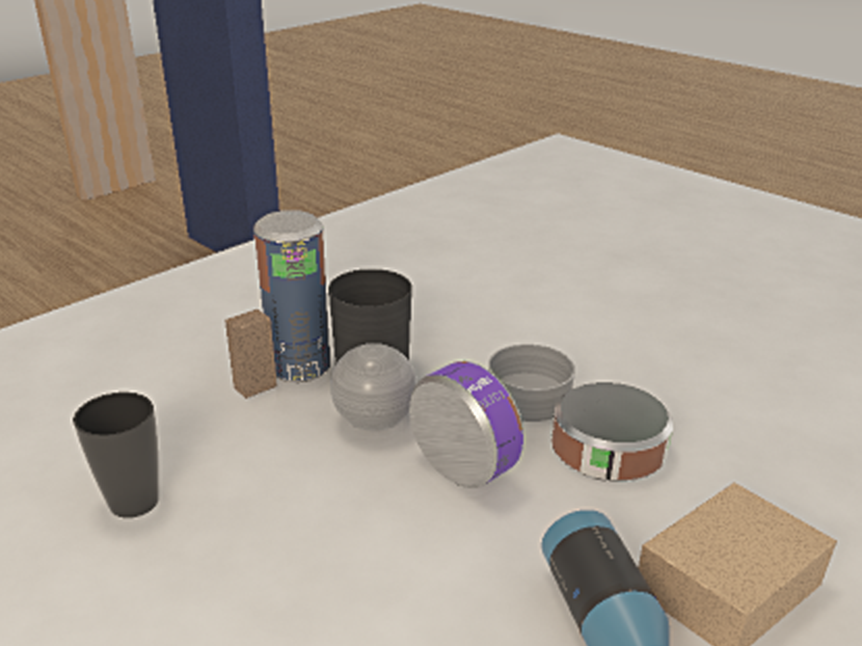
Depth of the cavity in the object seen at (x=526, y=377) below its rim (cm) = 2.6
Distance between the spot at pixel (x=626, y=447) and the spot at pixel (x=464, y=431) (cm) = 11.6
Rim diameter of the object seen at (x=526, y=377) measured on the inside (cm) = 6.6
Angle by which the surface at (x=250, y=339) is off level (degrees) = 90
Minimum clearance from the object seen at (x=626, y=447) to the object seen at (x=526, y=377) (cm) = 0.9
